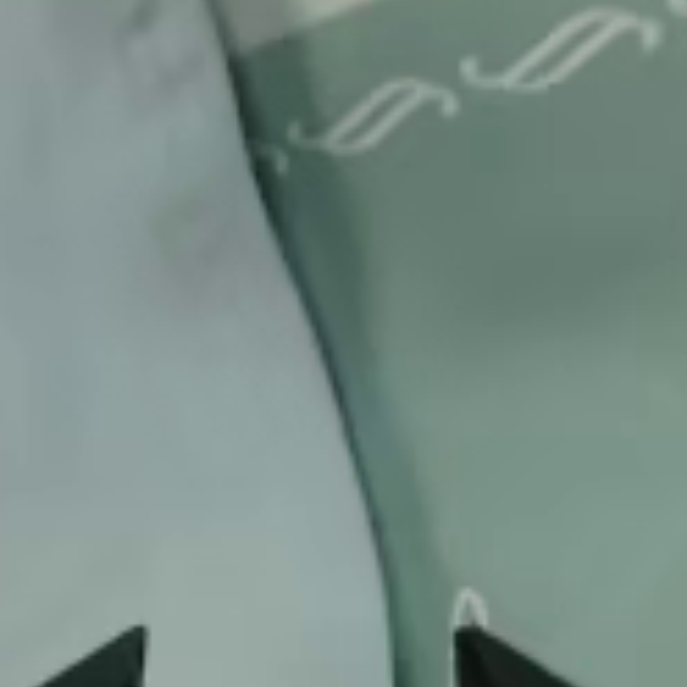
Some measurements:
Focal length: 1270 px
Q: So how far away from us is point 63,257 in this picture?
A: roughly 11.0 in
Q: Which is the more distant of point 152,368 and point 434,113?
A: point 152,368
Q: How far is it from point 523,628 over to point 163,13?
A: roughly 5.5 in
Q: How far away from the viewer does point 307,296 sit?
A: roughly 9.9 in
